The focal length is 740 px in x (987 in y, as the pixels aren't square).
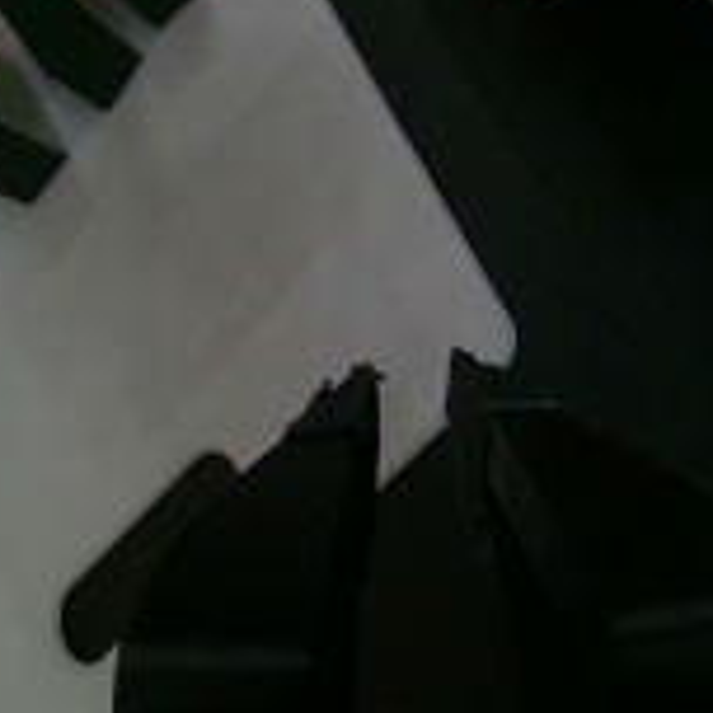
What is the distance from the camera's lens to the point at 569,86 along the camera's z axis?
0.777 ft

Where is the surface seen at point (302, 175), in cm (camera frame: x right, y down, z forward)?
(-1.9, -4.7, 25.6)

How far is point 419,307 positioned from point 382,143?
4.4cm

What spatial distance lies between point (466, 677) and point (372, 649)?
0.103 ft

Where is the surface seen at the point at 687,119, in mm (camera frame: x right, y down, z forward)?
(105, -56, 228)

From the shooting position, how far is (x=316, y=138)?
0.837 feet

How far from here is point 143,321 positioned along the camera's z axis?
269 mm

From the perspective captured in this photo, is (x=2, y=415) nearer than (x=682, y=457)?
No

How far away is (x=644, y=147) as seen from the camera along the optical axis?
23.1 centimetres

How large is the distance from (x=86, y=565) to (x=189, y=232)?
9.7 cm

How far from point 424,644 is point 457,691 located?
15mm

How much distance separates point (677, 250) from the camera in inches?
8.97

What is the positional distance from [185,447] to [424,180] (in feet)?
0.36

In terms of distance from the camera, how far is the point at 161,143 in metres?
0.27

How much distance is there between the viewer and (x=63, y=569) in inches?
10.75

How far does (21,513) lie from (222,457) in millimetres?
81

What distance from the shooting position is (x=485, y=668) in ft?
0.78

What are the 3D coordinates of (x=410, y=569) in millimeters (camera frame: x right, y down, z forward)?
(18, 52, 245)

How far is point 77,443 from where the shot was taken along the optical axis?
273mm

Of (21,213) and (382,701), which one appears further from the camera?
(21,213)
